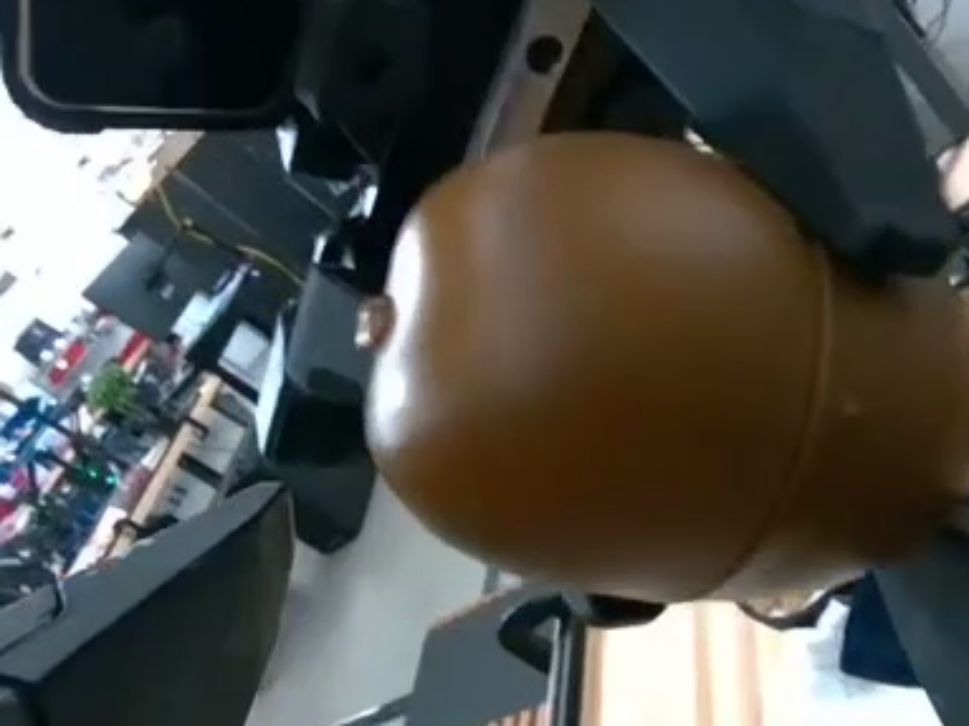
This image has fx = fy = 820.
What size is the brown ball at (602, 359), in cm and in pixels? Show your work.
Actual size ~ 5.8 cm
Edges: (392, 267), (946, 510)
Apparent size = sqrt((946 - 392)**2 + (510 - 267)**2) = 605 px
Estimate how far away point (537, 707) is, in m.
2.204
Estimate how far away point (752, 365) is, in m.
0.067
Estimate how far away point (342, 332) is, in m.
0.149
